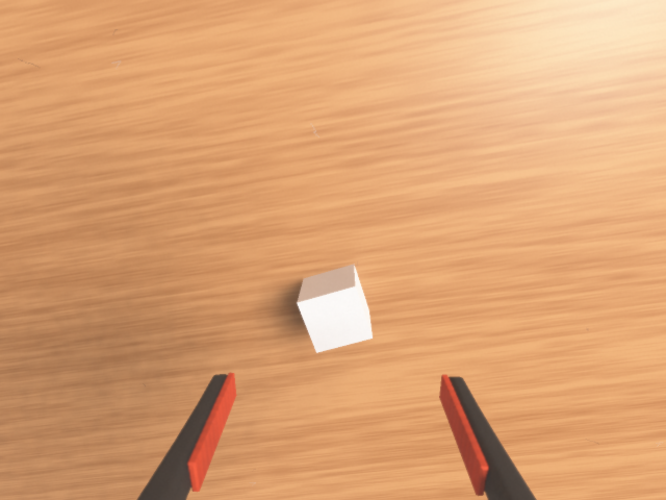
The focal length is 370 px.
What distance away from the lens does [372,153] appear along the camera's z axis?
151 mm

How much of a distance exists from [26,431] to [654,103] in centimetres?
34.2

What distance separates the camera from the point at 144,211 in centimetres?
16.2

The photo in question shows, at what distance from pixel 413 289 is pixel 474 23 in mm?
108

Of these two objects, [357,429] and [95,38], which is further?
[357,429]

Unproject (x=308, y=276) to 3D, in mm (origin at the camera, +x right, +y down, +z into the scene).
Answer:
(-11, 12, 170)

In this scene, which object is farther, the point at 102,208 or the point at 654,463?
the point at 654,463

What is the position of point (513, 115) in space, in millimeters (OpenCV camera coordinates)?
(71, -53, 144)

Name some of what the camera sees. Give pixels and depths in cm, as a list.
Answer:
- block (334, 308): 14.7 cm

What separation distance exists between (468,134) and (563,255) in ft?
0.23

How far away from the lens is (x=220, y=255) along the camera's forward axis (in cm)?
16.8

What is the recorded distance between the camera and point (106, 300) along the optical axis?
177mm

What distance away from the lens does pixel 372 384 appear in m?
0.19

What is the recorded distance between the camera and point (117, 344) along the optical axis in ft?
0.61

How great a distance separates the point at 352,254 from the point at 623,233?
118 millimetres

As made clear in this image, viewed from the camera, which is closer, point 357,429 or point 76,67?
point 76,67

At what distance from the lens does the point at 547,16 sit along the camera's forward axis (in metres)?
0.13

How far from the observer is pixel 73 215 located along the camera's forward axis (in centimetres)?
16.4
